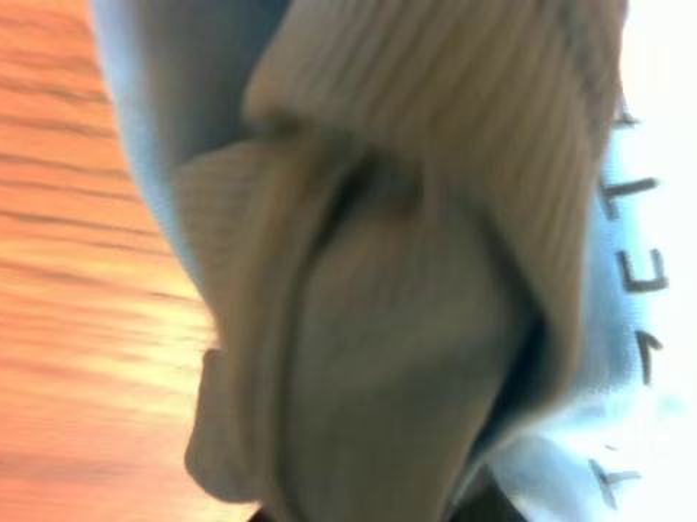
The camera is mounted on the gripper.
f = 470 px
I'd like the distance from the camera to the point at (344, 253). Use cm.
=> 9.7 centimetres
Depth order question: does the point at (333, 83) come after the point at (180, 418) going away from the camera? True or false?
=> false
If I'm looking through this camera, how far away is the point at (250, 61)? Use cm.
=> 10.8 centimetres
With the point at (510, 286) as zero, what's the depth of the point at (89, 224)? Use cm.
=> 3.0 centimetres
